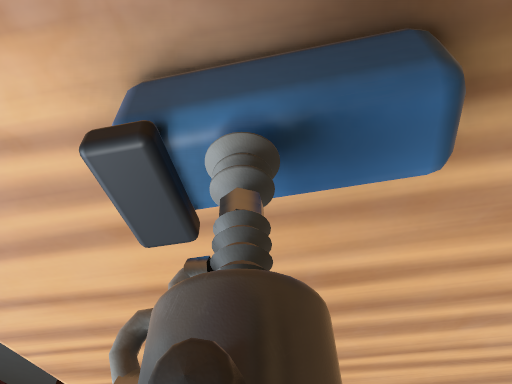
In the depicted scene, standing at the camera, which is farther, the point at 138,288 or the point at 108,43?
the point at 138,288

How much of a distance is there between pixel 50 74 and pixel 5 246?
13.9cm

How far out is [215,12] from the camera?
0.470 ft

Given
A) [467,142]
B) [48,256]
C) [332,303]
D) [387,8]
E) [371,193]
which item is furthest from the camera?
[332,303]

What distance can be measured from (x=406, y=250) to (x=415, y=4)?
0.16 metres

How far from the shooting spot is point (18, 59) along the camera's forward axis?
0.15m

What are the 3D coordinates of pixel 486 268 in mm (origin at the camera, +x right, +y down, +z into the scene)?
(166, 55, 270)

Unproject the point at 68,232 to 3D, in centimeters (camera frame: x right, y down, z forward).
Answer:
(-11.7, 2.5, 23.3)

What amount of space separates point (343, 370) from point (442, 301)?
155 millimetres

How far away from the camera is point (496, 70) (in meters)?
0.16

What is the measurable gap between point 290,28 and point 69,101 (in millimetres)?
103

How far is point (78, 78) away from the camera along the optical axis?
0.16 metres

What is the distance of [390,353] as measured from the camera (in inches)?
14.68

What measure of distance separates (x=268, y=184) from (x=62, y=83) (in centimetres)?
11.1

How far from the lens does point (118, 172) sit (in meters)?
0.13

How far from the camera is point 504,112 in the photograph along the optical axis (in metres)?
0.18

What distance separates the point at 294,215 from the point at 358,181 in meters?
0.08

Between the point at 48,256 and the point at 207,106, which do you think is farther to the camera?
the point at 48,256

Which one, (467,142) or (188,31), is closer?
(188,31)

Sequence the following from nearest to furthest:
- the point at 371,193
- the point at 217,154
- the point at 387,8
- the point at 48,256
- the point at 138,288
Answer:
the point at 217,154, the point at 387,8, the point at 371,193, the point at 48,256, the point at 138,288

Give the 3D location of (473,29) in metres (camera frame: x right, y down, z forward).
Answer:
(0.087, -0.065, 0.150)

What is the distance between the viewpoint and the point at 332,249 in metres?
0.25

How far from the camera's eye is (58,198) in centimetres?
21.2
